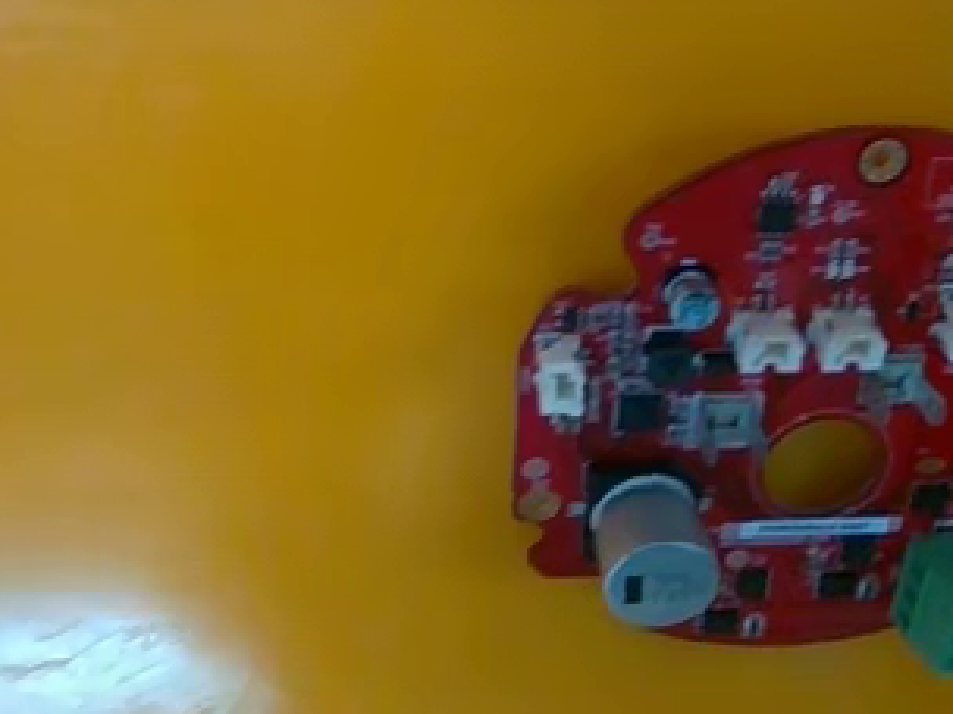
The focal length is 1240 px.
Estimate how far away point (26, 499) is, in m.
0.18
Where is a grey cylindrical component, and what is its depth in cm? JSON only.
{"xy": [653, 552], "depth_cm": 16.5}
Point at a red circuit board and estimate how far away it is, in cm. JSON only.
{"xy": [826, 217], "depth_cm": 16.2}
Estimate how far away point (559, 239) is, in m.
0.17
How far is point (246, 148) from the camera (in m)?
0.16
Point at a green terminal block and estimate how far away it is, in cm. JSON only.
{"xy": [942, 599], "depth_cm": 18.3}
